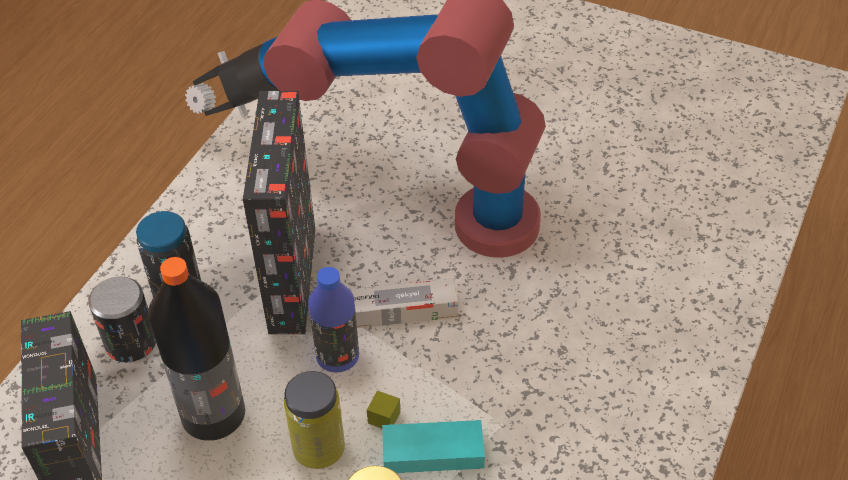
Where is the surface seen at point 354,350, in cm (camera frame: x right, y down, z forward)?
(-9.7, 15.4, 162.4)

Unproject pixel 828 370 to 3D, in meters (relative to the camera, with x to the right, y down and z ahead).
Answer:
(0.869, 0.280, 2.508)

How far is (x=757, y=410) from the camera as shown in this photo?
8.017ft

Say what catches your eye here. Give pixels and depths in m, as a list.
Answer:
- box [405, 303]: 1.669 m

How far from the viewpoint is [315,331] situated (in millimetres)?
1584

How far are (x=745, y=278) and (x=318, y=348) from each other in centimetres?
64.5

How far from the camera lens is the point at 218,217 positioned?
183.8 cm

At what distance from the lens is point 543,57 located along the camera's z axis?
2082 mm

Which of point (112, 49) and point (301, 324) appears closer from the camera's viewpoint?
point (301, 324)

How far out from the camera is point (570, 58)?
6.823 ft

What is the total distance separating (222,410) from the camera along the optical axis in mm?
1528

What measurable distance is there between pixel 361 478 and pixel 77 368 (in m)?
0.402

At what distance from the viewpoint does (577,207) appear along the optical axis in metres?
1.841

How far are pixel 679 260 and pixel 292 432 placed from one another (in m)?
0.657

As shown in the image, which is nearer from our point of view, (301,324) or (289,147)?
(289,147)

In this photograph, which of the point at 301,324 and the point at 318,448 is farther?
the point at 301,324

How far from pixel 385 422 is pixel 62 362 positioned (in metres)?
0.423

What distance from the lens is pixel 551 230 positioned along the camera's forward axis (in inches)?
71.27
